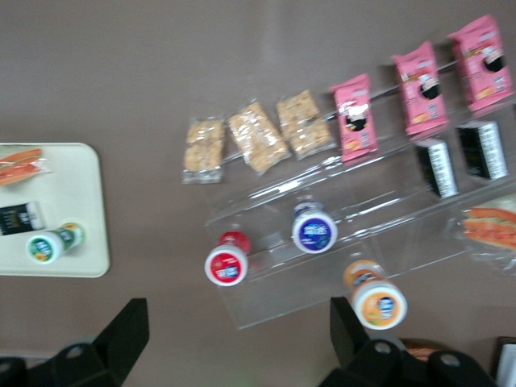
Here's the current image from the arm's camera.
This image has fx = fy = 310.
Operator: Could you work out how far sideways the hand must move to line up with the blue-lidded jar at (314, 229)?
[A] 77 mm to the left [B] 77 mm to the right
Robot: [B] 77 mm to the right
Operator: What is the depth gap between the gripper fingertips and the blue-lidded jar at (314, 229), along the approach direction only?
[A] 245 mm [B] 128 mm [C] 67 mm [D] 35 mm
Robot: [A] 245 mm
